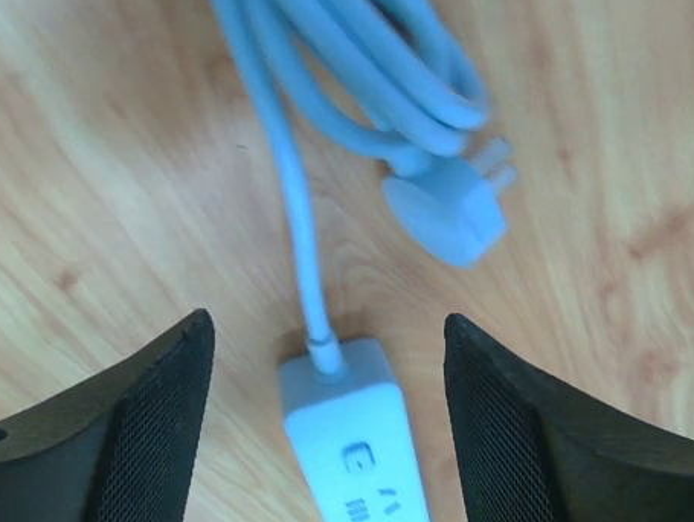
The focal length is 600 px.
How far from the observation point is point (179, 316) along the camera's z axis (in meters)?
0.203

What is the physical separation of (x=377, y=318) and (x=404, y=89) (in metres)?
0.111

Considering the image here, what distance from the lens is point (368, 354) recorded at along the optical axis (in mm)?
219

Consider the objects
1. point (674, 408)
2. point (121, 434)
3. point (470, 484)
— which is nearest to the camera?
point (121, 434)

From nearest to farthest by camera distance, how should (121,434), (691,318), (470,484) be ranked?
(121,434), (470,484), (691,318)

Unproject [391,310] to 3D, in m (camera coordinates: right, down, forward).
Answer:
(0.016, 0.019, 0.225)

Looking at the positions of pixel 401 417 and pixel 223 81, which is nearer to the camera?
pixel 223 81

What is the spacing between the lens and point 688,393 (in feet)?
1.019

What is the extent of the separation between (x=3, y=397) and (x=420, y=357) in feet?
0.512

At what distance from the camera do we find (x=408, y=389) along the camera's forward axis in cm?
25.6

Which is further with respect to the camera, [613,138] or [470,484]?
[613,138]

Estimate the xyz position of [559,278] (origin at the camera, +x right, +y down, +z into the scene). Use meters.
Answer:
(0.083, 0.007, 0.236)

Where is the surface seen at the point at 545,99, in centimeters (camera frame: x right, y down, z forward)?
(6.2, -5.0, 18.6)

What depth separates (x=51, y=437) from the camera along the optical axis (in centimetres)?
7.2

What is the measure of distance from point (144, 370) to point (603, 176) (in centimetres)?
17.3

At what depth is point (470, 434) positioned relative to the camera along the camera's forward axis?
11.9 cm

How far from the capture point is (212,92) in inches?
6.30

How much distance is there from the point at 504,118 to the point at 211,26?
0.305 ft

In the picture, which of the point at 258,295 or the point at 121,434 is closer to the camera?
the point at 121,434

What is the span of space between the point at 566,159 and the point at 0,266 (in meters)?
0.185

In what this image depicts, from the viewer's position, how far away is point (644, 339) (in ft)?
0.898

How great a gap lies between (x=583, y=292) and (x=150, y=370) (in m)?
0.194

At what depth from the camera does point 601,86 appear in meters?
0.188
